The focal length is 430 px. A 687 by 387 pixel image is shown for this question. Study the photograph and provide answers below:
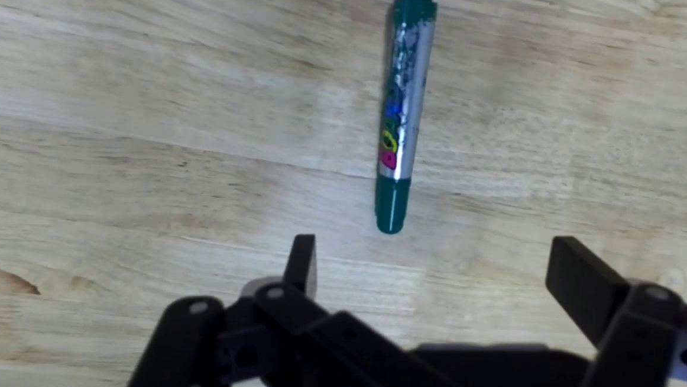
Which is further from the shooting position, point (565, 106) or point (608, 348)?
point (565, 106)

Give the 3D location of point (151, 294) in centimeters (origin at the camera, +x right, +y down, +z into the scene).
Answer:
(-11.3, 5.9, 25.7)

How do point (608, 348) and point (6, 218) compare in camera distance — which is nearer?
point (608, 348)

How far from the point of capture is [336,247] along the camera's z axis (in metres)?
0.25

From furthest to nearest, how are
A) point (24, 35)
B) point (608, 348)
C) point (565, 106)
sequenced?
point (565, 106), point (24, 35), point (608, 348)

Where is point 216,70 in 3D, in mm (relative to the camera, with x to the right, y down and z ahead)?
(-61, -60, 212)

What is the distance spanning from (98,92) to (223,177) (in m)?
0.07

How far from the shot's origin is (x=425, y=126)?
228 millimetres

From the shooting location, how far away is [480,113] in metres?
0.23

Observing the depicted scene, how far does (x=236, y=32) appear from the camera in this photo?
0.21m

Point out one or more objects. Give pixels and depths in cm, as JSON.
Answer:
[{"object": "marker", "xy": [405, 102], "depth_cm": 20.5}]

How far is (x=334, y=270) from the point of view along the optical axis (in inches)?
10.14

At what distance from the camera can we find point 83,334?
26.5 centimetres

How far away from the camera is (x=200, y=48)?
0.21 meters

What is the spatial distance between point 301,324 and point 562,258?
0.322 feet

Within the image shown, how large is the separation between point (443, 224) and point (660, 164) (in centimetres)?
12.6

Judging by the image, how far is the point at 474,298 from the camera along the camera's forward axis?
271mm

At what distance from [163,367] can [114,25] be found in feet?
0.57
